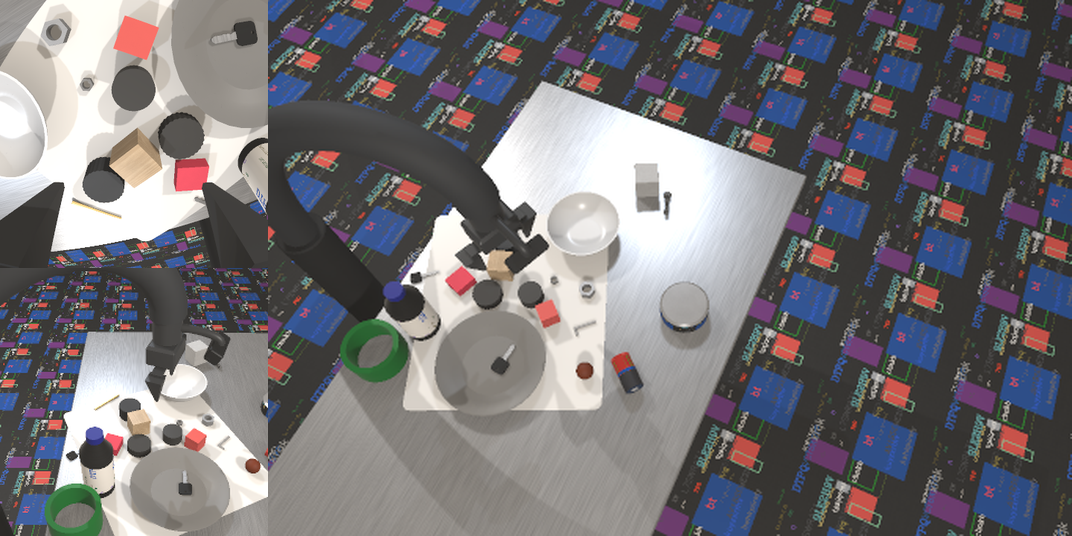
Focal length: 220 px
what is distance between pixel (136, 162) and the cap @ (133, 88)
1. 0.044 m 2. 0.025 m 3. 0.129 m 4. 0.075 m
4
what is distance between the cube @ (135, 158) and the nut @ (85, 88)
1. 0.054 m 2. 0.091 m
2
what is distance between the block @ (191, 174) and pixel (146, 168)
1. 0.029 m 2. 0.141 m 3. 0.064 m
3
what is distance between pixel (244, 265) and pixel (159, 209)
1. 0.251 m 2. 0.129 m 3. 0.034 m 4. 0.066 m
1
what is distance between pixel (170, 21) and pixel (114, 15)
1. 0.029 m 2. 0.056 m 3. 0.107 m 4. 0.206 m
2
